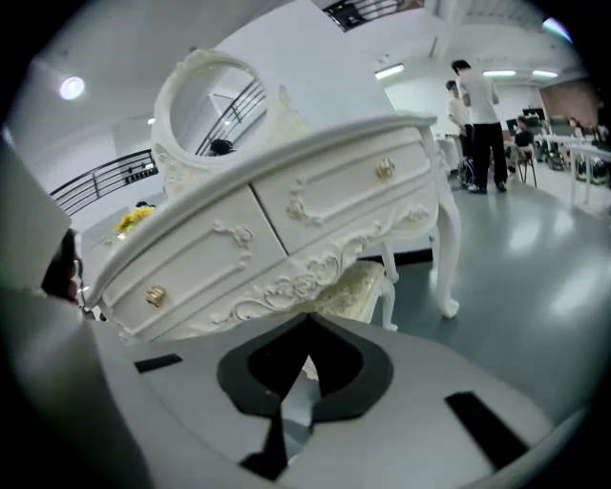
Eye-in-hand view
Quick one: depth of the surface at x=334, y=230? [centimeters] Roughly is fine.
Looks like 22 centimeters.
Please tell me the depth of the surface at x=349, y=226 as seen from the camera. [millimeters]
Somewhere near 225 millimeters.
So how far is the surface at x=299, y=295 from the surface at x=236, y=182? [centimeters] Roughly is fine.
Looks like 19 centimeters.
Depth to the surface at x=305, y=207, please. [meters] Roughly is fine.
Its depth is about 0.20 meters.
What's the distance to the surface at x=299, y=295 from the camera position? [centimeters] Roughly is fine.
The depth is 22 centimeters.
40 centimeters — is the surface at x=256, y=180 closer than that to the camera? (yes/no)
yes
